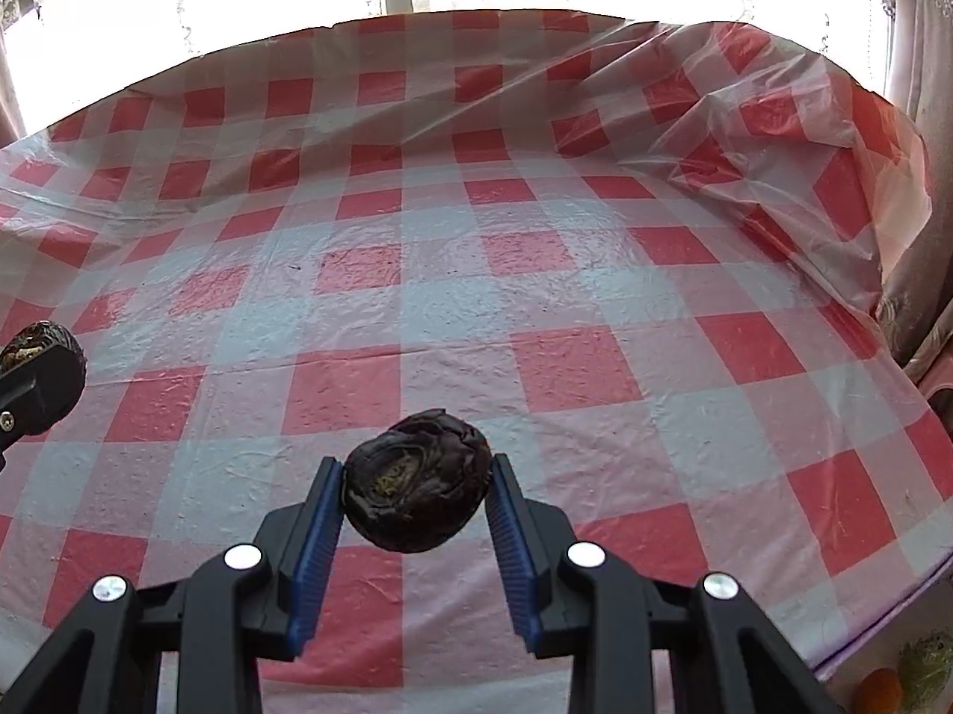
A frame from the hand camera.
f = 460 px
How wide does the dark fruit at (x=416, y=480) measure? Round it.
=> Something like 4 cm.
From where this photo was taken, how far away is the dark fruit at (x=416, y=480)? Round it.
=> Roughly 10 cm from the viewpoint.
